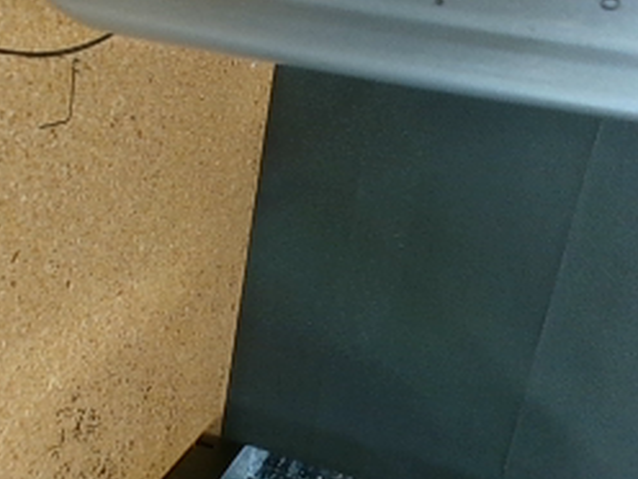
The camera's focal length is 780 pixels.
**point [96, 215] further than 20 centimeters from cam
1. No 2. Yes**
2

